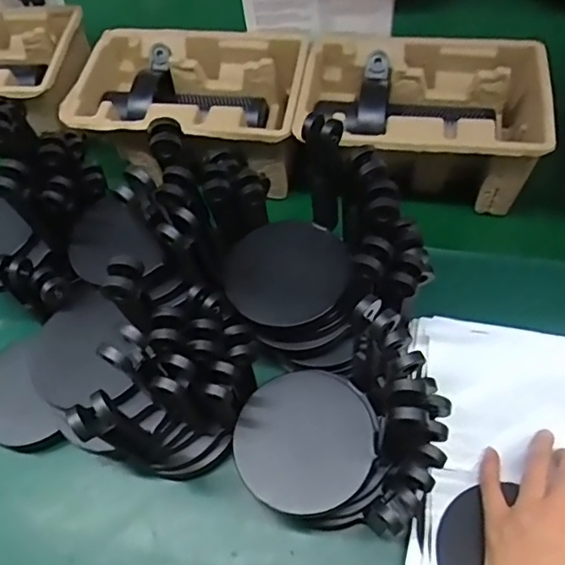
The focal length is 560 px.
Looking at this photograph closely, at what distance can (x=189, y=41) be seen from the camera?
0.588 m

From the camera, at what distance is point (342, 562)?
0.416 m

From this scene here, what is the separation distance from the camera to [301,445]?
401 mm

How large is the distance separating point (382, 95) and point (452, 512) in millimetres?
364

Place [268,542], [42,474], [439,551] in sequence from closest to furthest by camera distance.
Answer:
[439,551], [268,542], [42,474]

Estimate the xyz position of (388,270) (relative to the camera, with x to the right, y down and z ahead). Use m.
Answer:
(0.070, -0.008, 0.370)

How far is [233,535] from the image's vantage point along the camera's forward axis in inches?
17.05

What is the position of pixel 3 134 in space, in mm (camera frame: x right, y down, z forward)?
(-207, -110, 417)

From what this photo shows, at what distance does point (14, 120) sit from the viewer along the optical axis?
0.437m

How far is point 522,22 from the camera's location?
0.771m

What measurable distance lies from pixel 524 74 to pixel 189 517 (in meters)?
0.512

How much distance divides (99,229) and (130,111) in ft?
0.489

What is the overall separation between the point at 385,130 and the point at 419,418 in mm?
295

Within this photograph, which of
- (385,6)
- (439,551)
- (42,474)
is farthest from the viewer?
(385,6)

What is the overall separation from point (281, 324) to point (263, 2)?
0.334 m

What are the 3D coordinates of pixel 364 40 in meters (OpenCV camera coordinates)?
(0.082, -0.241, 0.558)

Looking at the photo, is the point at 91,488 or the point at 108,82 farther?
the point at 108,82

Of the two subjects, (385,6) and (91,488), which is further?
(385,6)

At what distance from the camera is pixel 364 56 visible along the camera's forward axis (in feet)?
1.820

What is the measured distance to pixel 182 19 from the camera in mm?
1834

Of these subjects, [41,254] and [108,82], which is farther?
[108,82]

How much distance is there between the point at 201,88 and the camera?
59.3 centimetres

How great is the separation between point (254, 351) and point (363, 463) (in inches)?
5.90
